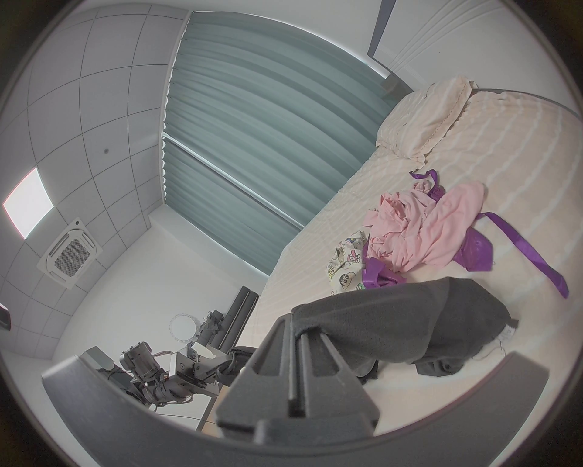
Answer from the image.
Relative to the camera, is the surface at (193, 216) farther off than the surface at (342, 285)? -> Yes.
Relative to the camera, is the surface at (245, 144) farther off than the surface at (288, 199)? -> No.
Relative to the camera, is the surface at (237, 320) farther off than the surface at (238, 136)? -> Yes.
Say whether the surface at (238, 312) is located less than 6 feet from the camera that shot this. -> No.
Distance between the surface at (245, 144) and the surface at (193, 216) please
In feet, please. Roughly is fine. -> 6
